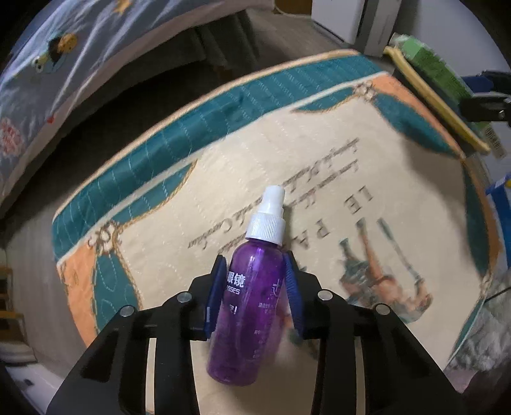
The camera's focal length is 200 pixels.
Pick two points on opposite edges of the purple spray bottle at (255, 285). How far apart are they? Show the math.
Real size ~ 3.0 cm
Edge pixels: (227, 279), (279, 291)
Size in pixels = sqrt((279 - 227)**2 + (291 - 279)**2) = 53 px
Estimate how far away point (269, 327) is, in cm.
9.9
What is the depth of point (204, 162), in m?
0.159
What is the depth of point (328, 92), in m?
0.178
